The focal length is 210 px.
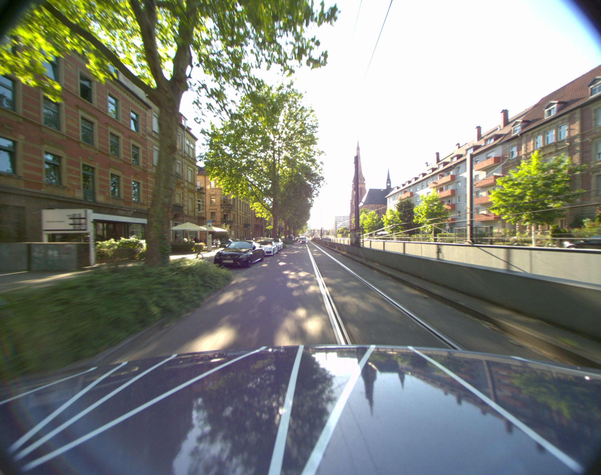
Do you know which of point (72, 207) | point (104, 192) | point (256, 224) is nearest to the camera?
point (72, 207)

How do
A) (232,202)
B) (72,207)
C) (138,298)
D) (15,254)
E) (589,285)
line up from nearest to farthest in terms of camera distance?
(138,298) → (589,285) → (15,254) → (72,207) → (232,202)

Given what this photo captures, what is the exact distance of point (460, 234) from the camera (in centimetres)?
3267

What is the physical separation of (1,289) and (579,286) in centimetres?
2132

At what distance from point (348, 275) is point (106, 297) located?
24.3ft

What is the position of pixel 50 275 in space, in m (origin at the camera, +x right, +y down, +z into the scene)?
(-10.96, 1.55, 9.21)

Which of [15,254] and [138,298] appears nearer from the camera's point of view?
[138,298]

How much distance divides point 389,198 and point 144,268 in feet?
258

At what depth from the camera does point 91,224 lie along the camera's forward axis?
9960 millimetres

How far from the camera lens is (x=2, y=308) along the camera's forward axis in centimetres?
293

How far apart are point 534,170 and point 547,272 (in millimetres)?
14342

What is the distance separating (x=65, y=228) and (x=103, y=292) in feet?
32.2

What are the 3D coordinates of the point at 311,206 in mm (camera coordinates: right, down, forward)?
(2530, -8402, 53135)

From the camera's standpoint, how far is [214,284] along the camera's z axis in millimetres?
6492

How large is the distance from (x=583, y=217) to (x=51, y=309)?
39.5 meters

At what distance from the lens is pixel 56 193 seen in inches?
544

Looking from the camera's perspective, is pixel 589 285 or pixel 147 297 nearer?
pixel 147 297

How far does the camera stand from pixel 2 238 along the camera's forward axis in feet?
32.9

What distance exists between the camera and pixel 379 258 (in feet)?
32.9

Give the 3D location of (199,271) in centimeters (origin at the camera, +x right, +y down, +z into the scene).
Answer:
(-310, 94, 638)

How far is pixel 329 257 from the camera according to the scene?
16.4 meters

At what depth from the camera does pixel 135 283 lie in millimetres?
4425
